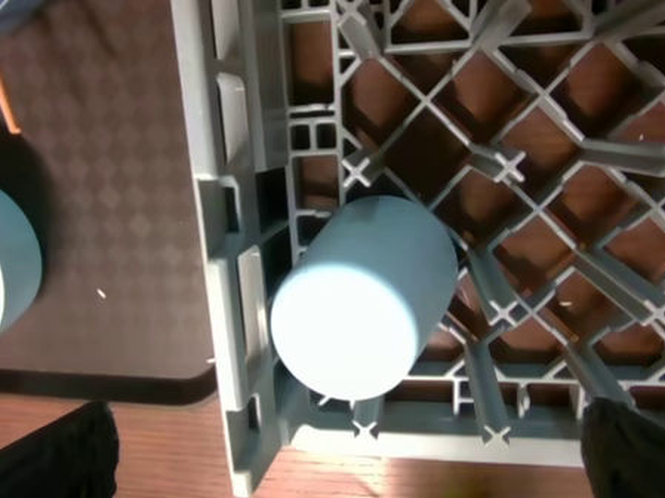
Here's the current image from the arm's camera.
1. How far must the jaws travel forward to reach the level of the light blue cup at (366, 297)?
about 7.7 centimetres
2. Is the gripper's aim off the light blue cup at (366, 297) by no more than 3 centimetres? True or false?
true
